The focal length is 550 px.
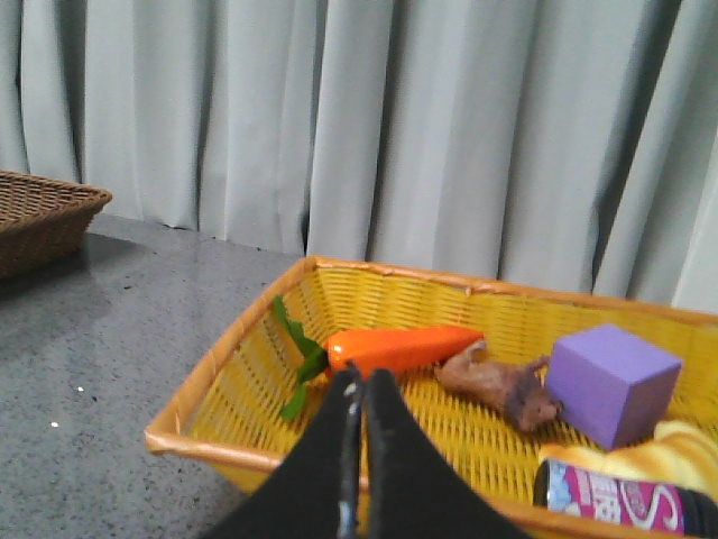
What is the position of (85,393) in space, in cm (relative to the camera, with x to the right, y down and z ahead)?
(-19.3, 9.4, 38.6)

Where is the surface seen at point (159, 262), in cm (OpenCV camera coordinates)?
(-23.2, 0.5, 62.9)

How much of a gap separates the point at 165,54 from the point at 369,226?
1.076 feet

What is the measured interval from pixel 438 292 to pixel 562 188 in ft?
0.71

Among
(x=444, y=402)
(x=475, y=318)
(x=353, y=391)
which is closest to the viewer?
(x=353, y=391)

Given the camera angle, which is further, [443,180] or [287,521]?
[443,180]

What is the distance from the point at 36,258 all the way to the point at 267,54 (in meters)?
0.33

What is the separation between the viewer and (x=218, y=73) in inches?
27.25

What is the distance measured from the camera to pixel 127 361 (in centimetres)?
43.1

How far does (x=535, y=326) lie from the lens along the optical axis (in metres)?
0.47

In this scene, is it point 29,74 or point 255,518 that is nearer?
point 255,518

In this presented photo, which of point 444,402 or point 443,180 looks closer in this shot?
point 444,402

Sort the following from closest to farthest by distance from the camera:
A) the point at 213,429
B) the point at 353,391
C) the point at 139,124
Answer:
the point at 353,391
the point at 213,429
the point at 139,124

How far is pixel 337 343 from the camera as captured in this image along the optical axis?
1.327ft

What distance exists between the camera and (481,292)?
19.02 inches

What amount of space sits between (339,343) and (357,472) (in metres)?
0.33

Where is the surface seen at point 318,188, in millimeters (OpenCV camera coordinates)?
(-55, -84, 659)

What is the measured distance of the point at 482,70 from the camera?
58.2cm

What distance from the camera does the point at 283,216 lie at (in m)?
0.68

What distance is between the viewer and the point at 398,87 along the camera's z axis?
2.087ft

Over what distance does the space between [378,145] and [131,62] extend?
1.060 feet

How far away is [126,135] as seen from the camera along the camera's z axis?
0.72 m

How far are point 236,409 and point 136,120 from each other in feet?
1.66
